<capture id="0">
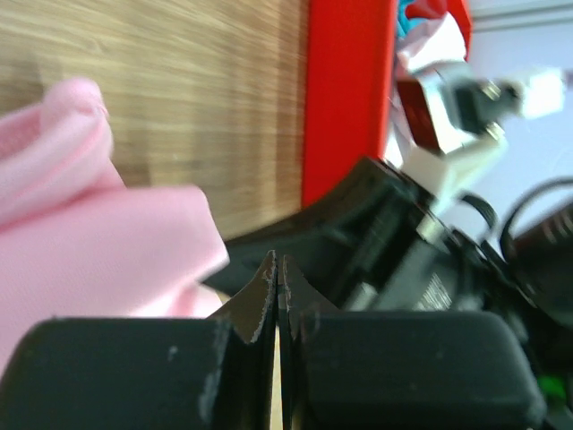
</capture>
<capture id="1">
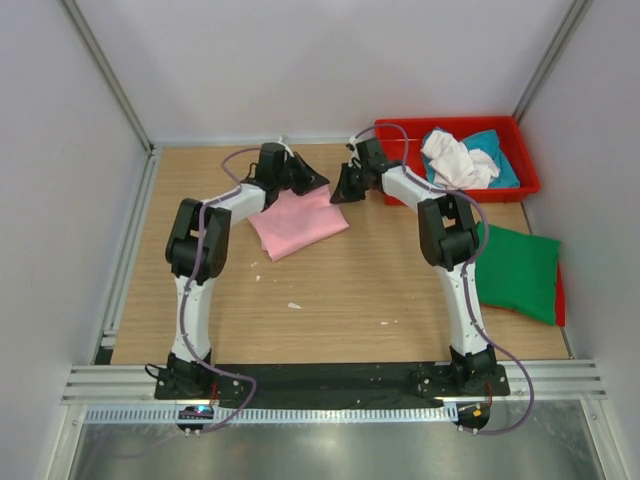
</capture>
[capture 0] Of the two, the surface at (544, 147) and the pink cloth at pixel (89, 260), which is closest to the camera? The pink cloth at pixel (89, 260), by the look of it.
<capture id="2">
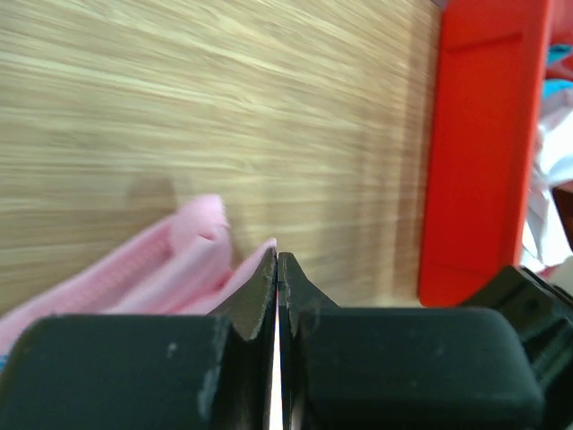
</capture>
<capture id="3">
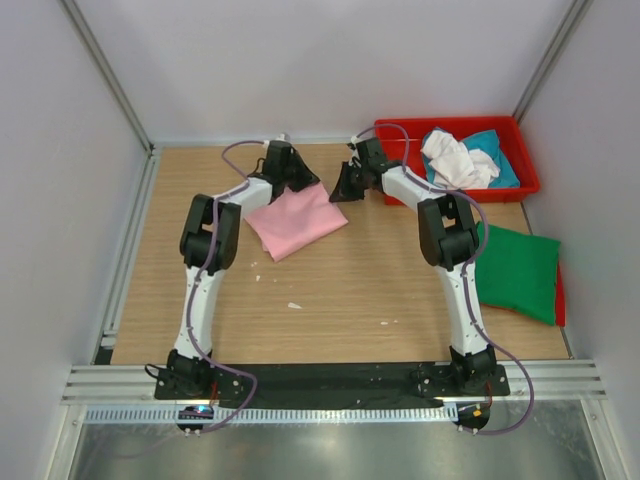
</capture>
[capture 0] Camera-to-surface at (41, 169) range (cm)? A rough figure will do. 12 centimeters or so.
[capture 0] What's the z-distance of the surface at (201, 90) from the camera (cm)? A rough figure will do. Close to 21 centimeters.
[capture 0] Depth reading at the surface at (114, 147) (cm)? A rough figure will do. 17 centimeters.
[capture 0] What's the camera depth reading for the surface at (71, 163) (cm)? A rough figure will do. The camera is 12 centimeters from the surface at (71, 163).
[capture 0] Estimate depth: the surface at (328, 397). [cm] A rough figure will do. It's 3 centimeters away.
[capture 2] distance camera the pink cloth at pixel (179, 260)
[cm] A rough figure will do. 14 centimeters, roughly.
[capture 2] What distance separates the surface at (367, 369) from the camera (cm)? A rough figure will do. About 3 centimeters.
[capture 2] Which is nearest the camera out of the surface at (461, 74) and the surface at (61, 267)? Should be the surface at (61, 267).
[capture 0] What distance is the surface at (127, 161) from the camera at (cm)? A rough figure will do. It's 18 centimeters away.
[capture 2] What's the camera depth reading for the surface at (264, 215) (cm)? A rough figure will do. 19 centimeters.
